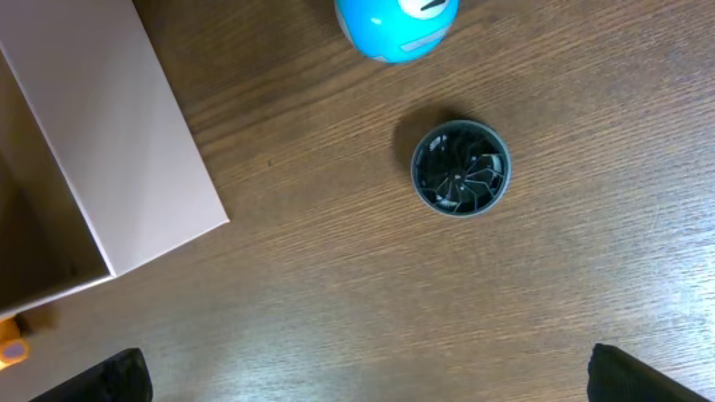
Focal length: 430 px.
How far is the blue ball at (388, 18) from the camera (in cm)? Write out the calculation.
Real size ≈ 5.5 cm
Endpoints: (338, 18), (454, 18)
Apparent size = 454 - 338 = 116 px
Depth = focal length * real size / apparent size = 430 * 5.5 / 116 = 20.4 cm
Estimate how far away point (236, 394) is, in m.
0.363
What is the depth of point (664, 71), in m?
0.216
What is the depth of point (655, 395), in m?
0.072
